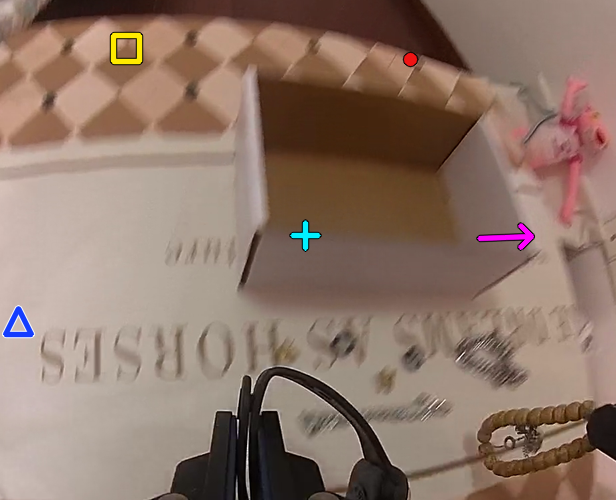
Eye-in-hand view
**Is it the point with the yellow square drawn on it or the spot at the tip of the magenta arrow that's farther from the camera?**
Looking at the point with the yellow square drawn on it and the spot at the tip of the magenta arrow, the one further back is the point with the yellow square drawn on it.

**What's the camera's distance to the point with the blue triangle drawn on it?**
The depth of the point with the blue triangle drawn on it is 198 mm.

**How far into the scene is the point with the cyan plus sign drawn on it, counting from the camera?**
The point with the cyan plus sign drawn on it sits 199 mm from the camera.

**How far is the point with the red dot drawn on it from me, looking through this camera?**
The point with the red dot drawn on it has a depth from the camera of 431 mm.

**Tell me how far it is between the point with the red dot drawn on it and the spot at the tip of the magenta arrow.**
The point with the red dot drawn on it and the spot at the tip of the magenta arrow are 282 mm apart.

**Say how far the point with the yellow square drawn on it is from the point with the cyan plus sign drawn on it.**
A string stretched from the point with the yellow square drawn on it to the point with the cyan plus sign drawn on it would measure 280 mm.

